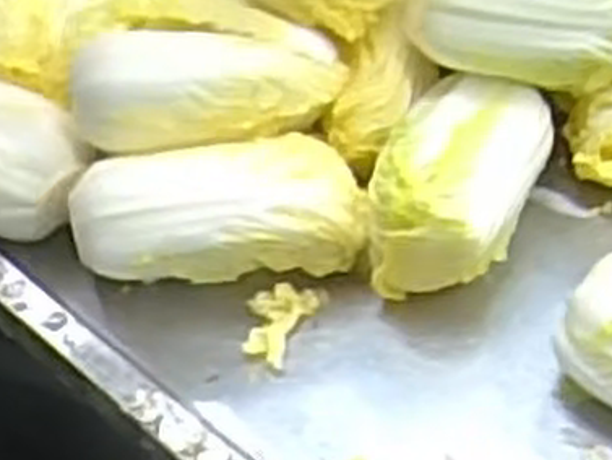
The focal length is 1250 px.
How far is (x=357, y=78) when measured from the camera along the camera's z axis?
0.660 meters

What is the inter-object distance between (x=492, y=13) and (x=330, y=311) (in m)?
0.171

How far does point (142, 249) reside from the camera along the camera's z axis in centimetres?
61.6

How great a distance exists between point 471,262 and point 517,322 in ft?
0.159

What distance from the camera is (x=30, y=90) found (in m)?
0.669

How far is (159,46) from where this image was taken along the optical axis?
63.3cm

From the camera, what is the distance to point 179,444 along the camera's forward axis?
569mm

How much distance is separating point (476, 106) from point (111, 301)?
21.2cm

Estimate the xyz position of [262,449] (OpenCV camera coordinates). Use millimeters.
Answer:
(-21, 104, 591)

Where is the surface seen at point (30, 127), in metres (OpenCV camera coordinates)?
(-0.139, -0.051, 0.648)

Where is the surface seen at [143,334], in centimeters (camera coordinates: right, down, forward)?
(-8.1, 5.3, 63.3)

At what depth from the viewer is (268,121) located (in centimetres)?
62.9

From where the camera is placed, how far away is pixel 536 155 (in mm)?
647

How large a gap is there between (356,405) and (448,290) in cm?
7.9

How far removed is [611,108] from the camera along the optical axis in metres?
0.661

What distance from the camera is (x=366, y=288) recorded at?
651mm

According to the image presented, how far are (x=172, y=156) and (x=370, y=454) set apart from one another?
0.176 m

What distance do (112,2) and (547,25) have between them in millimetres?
222
